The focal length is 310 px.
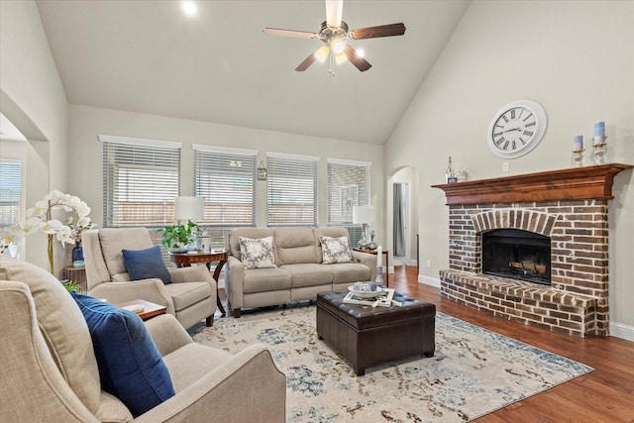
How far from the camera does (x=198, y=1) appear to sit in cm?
361

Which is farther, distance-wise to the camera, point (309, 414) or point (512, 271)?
point (512, 271)

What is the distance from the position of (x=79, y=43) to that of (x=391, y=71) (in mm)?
4236

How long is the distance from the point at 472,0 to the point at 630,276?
13.3 ft

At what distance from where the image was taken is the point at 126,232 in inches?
129

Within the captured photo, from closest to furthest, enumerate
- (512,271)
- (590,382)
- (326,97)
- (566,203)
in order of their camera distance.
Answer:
(590,382) < (566,203) < (512,271) < (326,97)

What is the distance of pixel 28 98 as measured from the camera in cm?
288

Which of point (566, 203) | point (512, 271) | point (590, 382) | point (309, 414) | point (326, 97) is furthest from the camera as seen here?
point (326, 97)

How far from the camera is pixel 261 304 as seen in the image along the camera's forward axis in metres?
3.70

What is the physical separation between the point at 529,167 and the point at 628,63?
4.24ft

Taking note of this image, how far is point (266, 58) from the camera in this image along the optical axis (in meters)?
4.41

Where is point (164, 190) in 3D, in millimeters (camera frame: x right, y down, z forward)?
(-2367, -324, 4898)

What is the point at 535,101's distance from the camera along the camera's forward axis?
12.6 ft

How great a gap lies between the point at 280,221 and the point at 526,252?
377cm

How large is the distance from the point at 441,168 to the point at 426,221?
0.92 meters

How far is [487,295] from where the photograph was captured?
3859 mm

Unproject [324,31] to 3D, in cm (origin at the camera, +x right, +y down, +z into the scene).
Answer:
(6, -148, 258)

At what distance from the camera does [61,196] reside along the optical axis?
168 centimetres

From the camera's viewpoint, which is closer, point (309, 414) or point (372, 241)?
point (309, 414)

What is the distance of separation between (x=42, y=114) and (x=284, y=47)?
114 inches

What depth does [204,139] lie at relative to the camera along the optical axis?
511 cm

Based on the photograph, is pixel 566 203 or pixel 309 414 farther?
pixel 566 203

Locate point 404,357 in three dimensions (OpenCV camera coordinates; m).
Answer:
(0.71, 1.17, 2.54)
